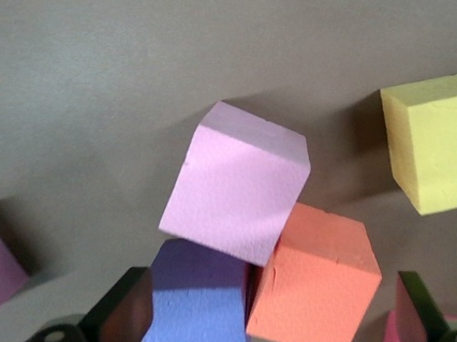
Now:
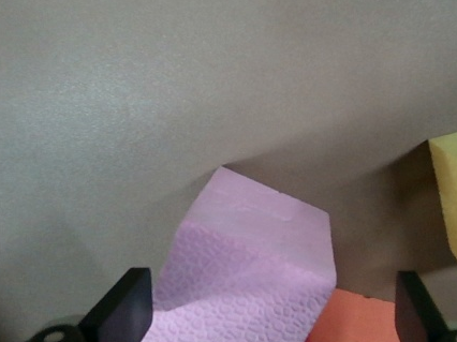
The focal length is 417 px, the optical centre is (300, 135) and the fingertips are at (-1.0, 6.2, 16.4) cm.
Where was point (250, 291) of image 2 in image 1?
[248, 177]
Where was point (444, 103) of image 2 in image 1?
[394, 62]
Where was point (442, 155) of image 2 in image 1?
[388, 99]
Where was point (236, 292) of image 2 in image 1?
[238, 178]
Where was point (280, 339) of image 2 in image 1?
[271, 212]
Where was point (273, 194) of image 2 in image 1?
[261, 121]
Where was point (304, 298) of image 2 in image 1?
[288, 181]
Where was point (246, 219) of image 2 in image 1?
[242, 132]
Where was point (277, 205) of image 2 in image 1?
[265, 127]
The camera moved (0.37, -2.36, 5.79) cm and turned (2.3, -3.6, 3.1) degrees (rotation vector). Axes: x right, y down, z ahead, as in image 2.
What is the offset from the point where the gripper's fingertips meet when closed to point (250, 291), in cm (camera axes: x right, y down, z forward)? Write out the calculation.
Same point in image 1: (248, 177)
Lens distortion: small
With the camera's turn undone = (248, 177) rotated by (-2.3, 3.6, -3.1) degrees = (277, 196)
Disparity in y = 196 - 291 = -95 px
Pixels from centre = 196 - 135 = 61 px
Depth = (focal length * move down - pixels from centre * move ahead) / disparity = (417 * (-2.36) - 61 * 5.79) / (-95) = (-984.12 - 353.19) / (-95) = -1337.31 / (-95) = 14.1 cm
Right of the camera = (x - centre x) * depth / focal length = (250 - 300) * 14.1 / 417 = -1.7 cm
Down from the camera = (y - centre y) * depth / focal length = (291 - 135) * 14.1 / 417 = 5.3 cm
Offset = (right, down, depth) - fingertips = (-1.7, 5.3, 14.1) - (-1.0, 6.2, 16.4) = (-0.7, -0.9, -2.3) cm
Between the fingers? maybe
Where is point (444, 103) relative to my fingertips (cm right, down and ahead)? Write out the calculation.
Same point in image 1: (394, 62)
Lens distortion: small
With the camera's turn undone = (394, 62) rotated by (-2.3, 3.6, -3.1) degrees = (418, 72)
Disparity in y = 72 - 103 = -31 px
Pixels from centre = 72 - 135 = -63 px
Depth = (focal length * move down - pixels from centre * move ahead) / disparity = (417 * (-2.36) - (-63) * 5.79) / (-31) = (-984.12 - (-364.77)) / (-31) = -619.35 / (-31) = 20.0 cm
Right of the camera = (x - centre x) * depth / focal length = (444 - 300) * 20.0 / 417 = 6.9 cm
Down from the camera = (y - centre y) * depth / focal length = (103 - 135) * 20.0 / 417 = -1.5 cm
Offset = (right, down, depth) - fingertips = (6.9, -1.5, 20.0) - (-1.0, 6.2, 16.4) = (7.9, -7.7, 3.6) cm
Between the fingers? no
